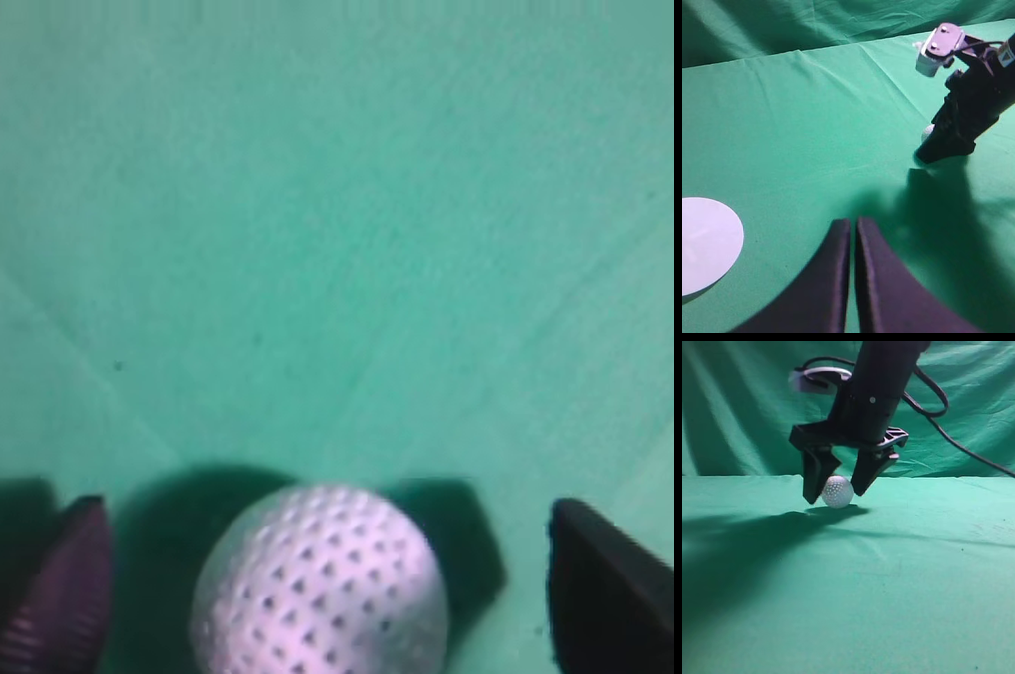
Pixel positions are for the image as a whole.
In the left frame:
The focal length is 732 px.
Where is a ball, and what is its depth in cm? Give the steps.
Position in the image: (320, 606)
Edges: (193, 601), (446, 601)
Span in pixels = 446 - 193 = 253 px
Real span ~ 4.1 cm
Depth = focal length * real span / span in pixels = 732 * 4.1 / 253 = 11.9 cm
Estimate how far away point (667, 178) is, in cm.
16.4
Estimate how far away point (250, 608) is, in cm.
11.2
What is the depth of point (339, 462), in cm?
15.3
